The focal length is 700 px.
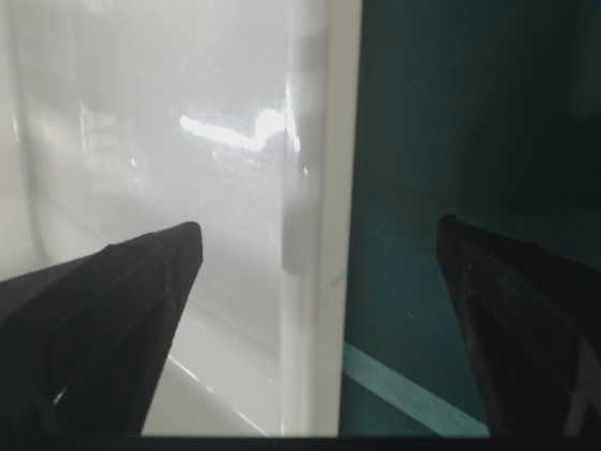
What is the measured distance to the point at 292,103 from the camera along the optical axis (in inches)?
8.00

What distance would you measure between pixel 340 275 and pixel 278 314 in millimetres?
45

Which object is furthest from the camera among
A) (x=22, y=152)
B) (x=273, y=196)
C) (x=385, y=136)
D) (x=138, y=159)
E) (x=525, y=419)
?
(x=22, y=152)

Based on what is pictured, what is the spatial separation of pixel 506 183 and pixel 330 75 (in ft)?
0.15

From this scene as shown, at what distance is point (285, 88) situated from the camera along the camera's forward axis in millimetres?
207

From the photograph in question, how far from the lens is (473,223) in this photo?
6.57 inches

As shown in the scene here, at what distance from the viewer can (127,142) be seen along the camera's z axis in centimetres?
28.8

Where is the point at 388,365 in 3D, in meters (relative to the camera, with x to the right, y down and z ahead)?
(0.025, 0.040, 0.204)

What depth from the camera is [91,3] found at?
0.28 m

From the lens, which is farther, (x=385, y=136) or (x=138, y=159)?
(x=138, y=159)

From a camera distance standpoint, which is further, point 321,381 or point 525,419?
point 321,381

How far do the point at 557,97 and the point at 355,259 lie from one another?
0.255 feet

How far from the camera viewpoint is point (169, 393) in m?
0.30

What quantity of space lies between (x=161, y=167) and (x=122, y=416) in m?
0.16

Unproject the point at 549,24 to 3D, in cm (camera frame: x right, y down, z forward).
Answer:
(4.9, -4.0, 14.0)

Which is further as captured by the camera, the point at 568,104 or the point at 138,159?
the point at 138,159

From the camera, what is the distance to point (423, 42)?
16.4 centimetres

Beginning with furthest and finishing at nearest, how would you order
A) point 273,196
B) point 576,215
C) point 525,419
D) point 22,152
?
point 22,152
point 273,196
point 576,215
point 525,419

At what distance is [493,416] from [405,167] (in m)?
0.07

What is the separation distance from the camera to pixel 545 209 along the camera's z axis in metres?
0.15

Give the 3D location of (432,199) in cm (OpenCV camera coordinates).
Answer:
(3.3, -0.6, 17.5)

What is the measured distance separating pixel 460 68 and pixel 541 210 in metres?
0.04

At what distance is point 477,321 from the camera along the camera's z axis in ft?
0.46
